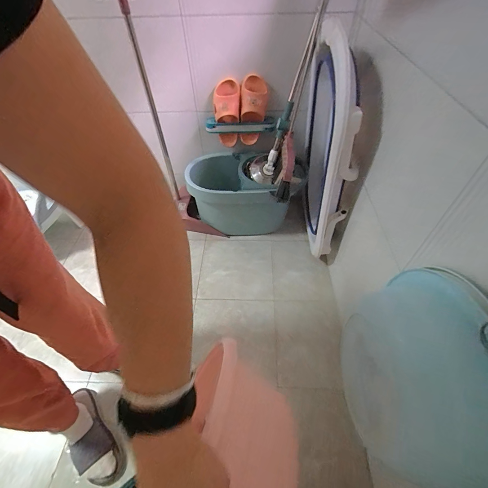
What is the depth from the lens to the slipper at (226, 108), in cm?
106.1
